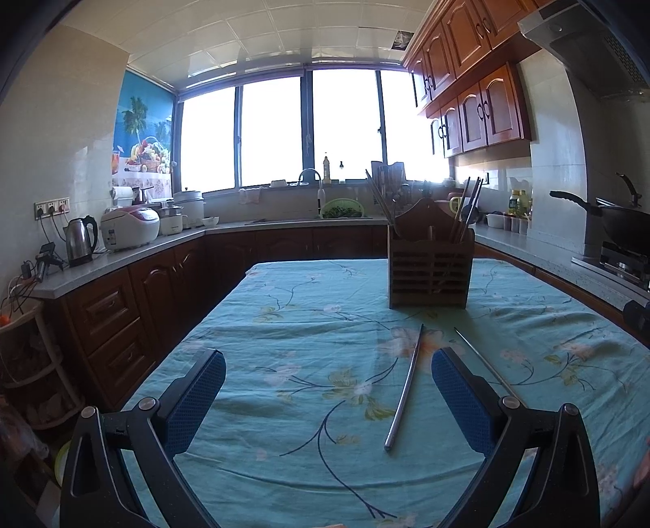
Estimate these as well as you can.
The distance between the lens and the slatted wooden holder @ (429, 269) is 43.8 cm.
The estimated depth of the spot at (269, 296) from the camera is 51.7 cm.
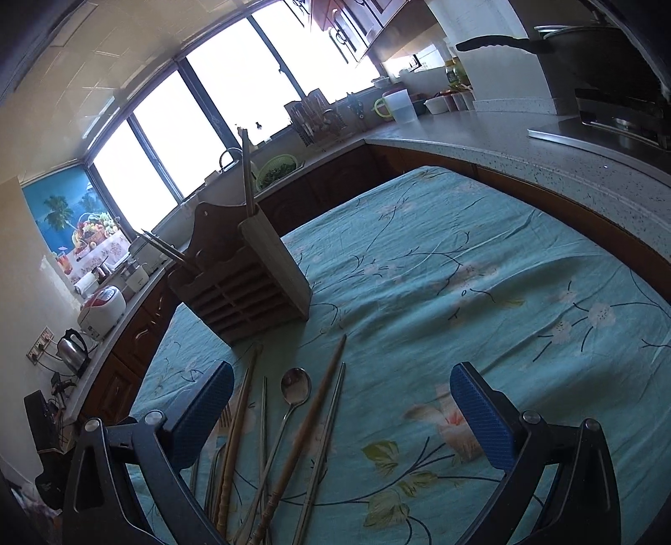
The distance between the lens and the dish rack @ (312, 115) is 127.9 cm.
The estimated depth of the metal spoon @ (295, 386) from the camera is 21.2 cm.
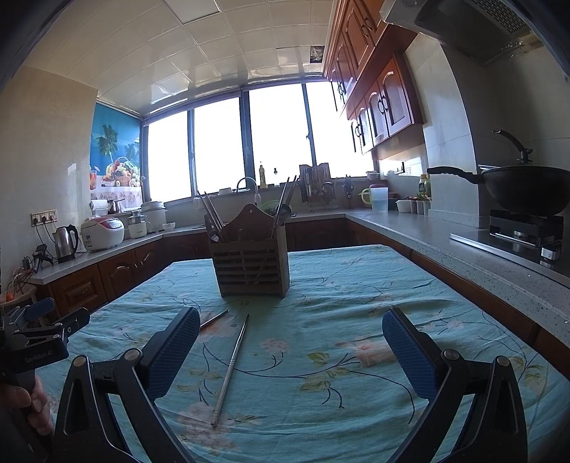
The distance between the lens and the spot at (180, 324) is 8.3 cm.
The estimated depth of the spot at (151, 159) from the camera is 200.7 cm.
